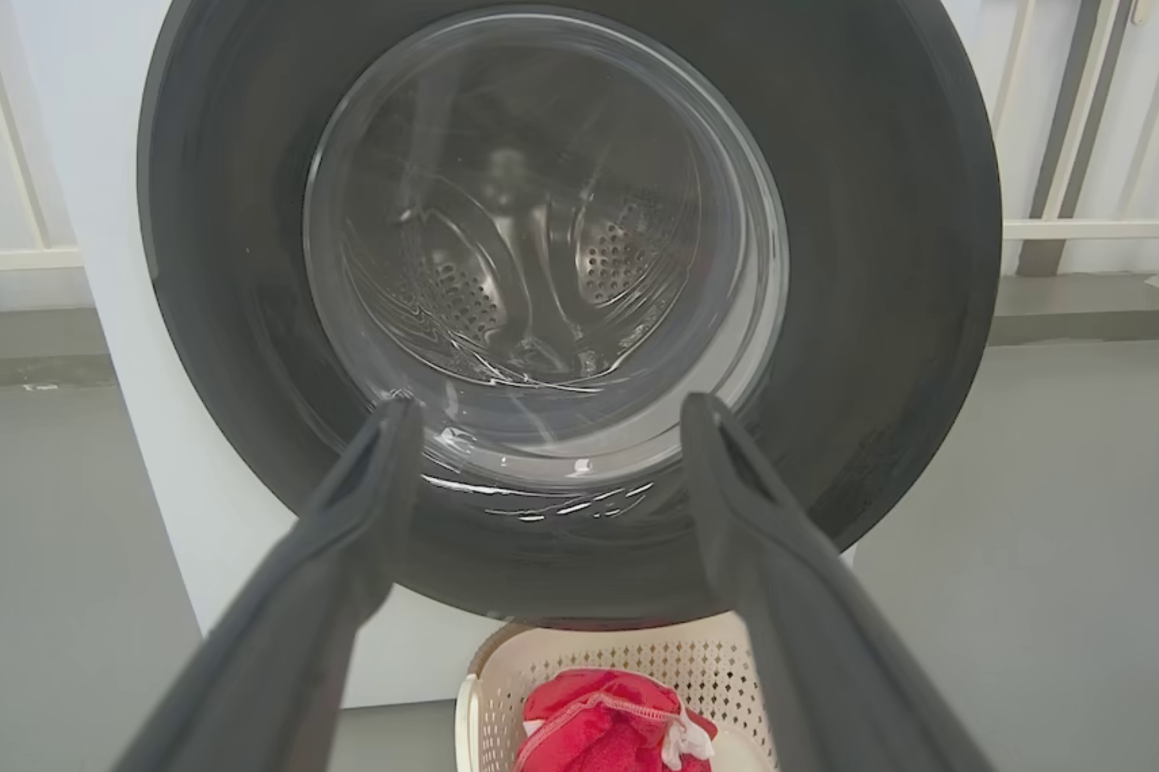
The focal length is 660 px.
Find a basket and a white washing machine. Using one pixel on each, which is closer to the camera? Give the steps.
Basket: at (696, 657), depth ≈ 58.1 cm
White washing machine: at (516, 122), depth ≈ 43.0 cm
Compare the depths: 43.0 < 58.1
Closer: white washing machine
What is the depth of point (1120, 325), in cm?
133.0
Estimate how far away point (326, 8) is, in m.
0.35
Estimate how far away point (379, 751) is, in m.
0.59
